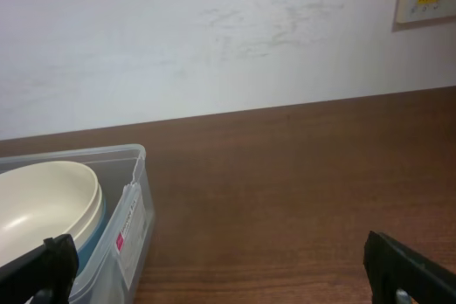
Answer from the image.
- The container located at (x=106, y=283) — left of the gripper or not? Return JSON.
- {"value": true}
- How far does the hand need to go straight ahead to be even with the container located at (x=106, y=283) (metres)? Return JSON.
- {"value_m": 0.078}
